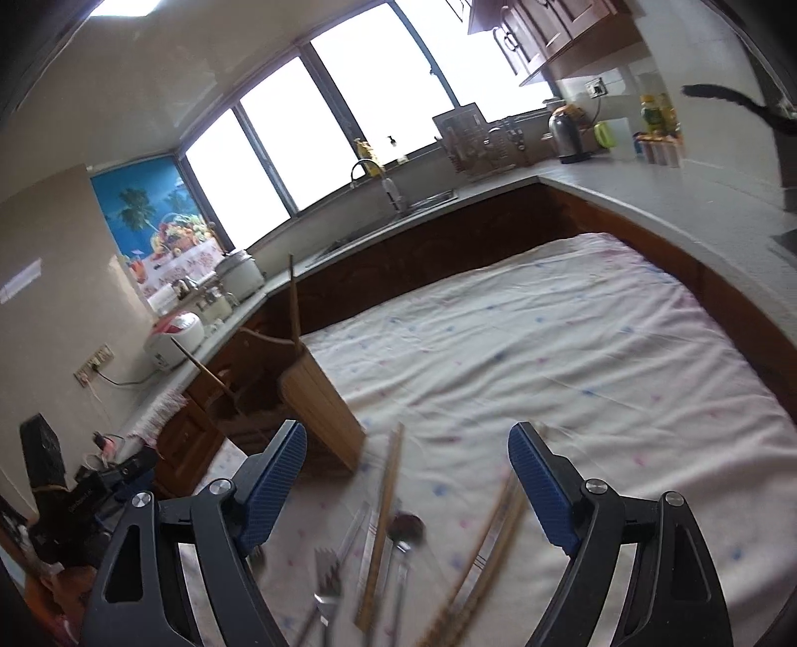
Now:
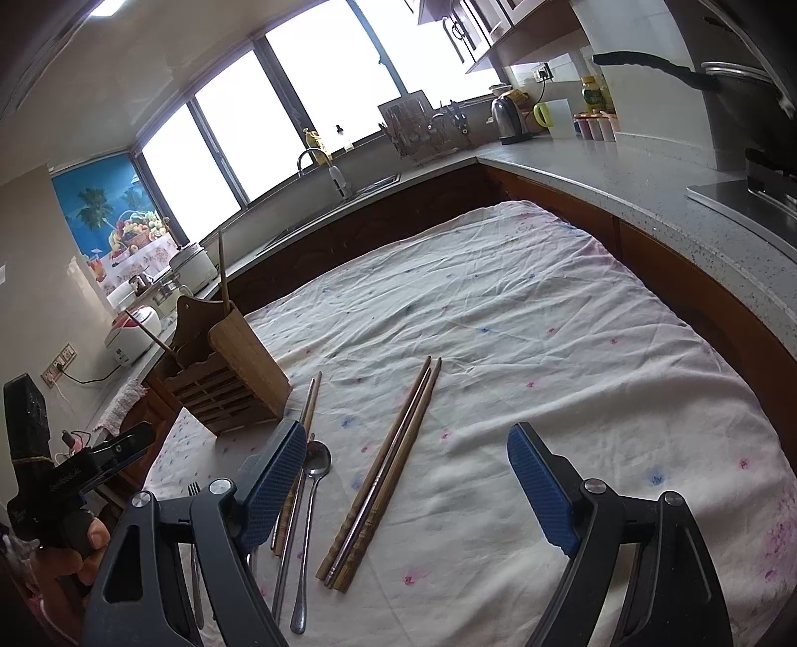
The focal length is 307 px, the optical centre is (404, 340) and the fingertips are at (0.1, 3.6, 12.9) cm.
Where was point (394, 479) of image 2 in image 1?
[498, 561]
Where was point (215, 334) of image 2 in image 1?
[285, 384]
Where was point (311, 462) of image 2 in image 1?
[404, 536]
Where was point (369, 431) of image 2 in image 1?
[468, 504]
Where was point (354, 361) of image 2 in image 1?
[442, 415]
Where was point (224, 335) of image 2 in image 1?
[296, 386]
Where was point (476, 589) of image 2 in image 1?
out of view
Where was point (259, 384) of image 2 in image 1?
[333, 438]
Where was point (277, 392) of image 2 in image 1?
[352, 444]
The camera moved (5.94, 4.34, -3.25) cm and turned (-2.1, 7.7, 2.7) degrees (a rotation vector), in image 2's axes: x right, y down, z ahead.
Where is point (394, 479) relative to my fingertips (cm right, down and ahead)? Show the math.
In image 1: (498, 561)
Lens distortion: too large to triangulate
Depth by eye ≈ 21.6 cm
Right of the camera ≈ -0.8 cm
Down from the camera ≈ 10.5 cm
From the fingertips = (right, down, depth) − fingertips = (-0.8, 10.5, 21.6) − (0.1, 3.6, 12.9) = (-0.9, 6.9, 8.7) cm
Between the fingers? no
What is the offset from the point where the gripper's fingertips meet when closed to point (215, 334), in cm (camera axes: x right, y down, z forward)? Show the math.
In image 1: (285, 384)
Lens distortion: too large to triangulate
Depth by eye ≈ 27.7 cm
Right of the camera ≈ -19.7 cm
Down from the camera ≈ -0.7 cm
From the fingertips = (right, down, depth) − fingertips = (-19.7, -0.7, 27.7) − (0.1, 3.6, 12.9) = (-19.8, -4.3, 14.8) cm
Between the fingers? no
